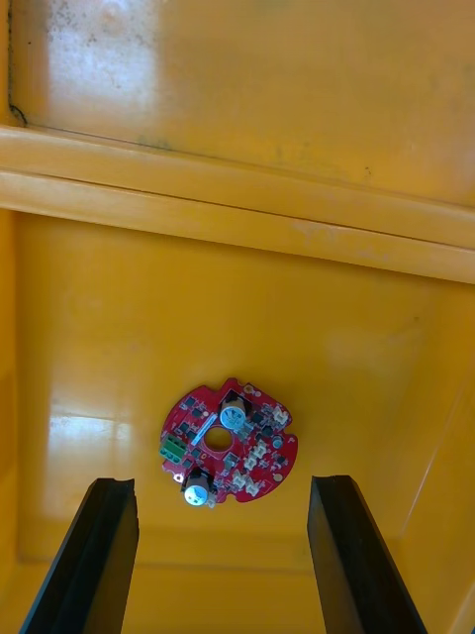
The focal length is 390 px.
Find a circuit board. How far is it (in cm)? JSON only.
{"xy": [257, 454], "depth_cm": 26.1}
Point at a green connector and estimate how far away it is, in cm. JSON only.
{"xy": [175, 450], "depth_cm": 25.9}
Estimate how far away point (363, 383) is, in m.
0.265
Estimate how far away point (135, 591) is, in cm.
29.5
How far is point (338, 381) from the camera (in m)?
0.264
